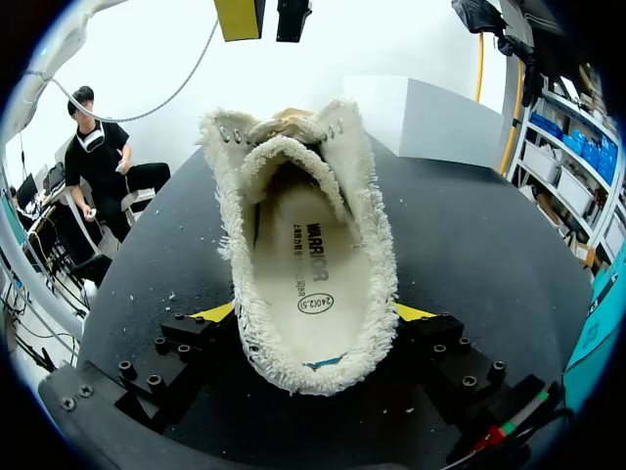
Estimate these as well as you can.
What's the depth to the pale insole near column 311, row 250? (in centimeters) 12 centimeters from the camera.
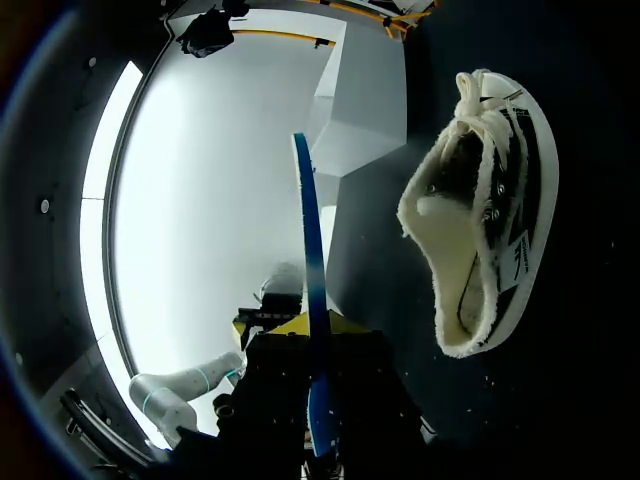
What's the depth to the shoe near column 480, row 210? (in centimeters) 8 centimeters from the camera.
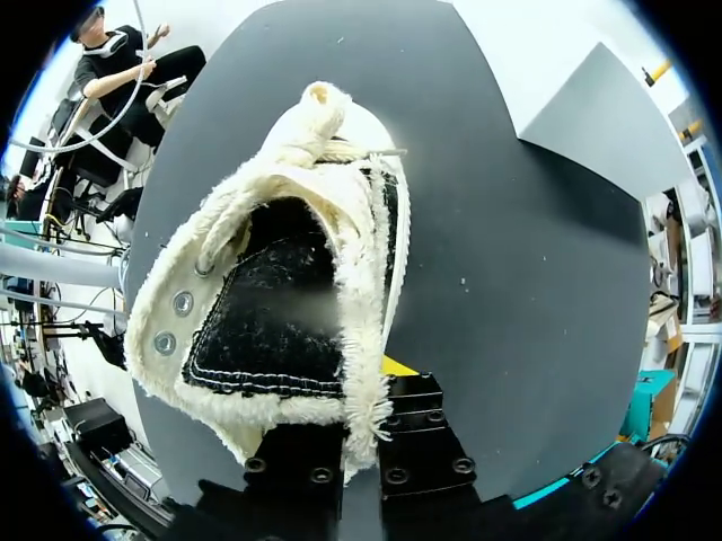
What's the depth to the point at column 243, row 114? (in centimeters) 17 centimeters from the camera.
